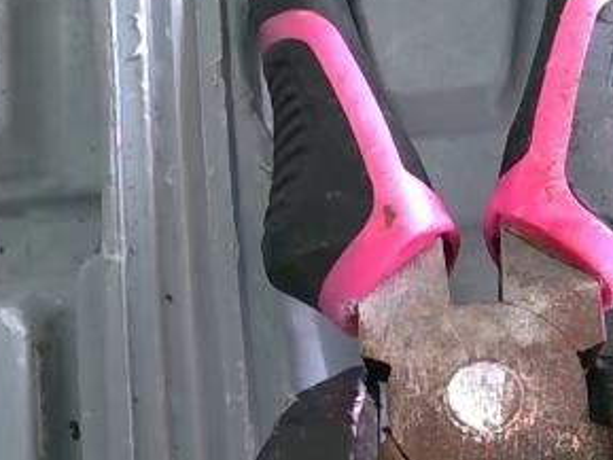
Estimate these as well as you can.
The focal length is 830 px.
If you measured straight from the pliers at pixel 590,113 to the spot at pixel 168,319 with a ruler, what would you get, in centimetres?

6.2 centimetres

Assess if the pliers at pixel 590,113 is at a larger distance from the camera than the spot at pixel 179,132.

no

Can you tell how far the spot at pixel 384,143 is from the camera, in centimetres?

9.5 centimetres

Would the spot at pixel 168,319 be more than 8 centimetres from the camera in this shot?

yes

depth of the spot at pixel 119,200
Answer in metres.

0.119 metres

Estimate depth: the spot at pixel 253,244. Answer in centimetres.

12.0 centimetres

